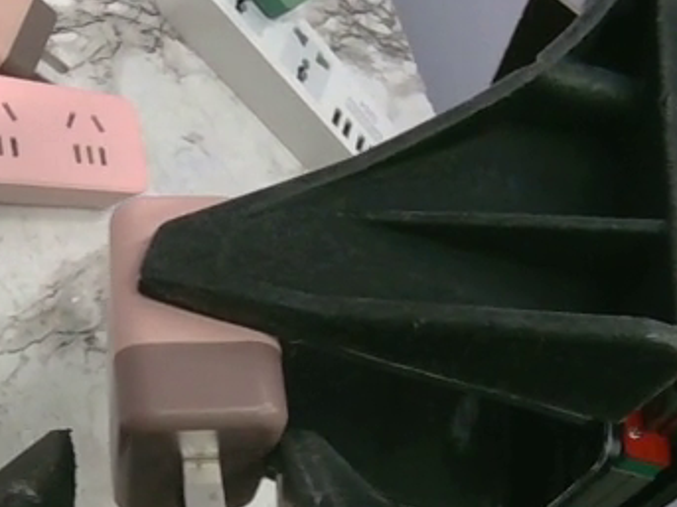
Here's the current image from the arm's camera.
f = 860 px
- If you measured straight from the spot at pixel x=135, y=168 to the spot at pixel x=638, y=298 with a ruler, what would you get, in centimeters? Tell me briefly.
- It's about 26.4 centimetres.
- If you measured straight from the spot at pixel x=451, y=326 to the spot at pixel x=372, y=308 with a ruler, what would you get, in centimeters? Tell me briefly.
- It's about 1.2 centimetres.
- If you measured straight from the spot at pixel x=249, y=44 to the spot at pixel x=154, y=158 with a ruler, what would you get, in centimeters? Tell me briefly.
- It's about 8.2 centimetres.
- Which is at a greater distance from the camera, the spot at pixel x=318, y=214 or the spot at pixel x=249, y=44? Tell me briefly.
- The spot at pixel x=249, y=44, it's more distant.
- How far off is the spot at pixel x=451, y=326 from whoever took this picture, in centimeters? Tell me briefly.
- Roughly 12.8 centimetres from the viewpoint.
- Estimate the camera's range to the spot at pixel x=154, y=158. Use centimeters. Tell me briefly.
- 41.1 centimetres, roughly.
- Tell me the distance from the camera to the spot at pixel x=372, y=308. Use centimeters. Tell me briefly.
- I'd estimate 13.0 centimetres.
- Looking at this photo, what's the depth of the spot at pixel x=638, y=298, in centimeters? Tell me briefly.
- Roughly 13.9 centimetres from the viewpoint.
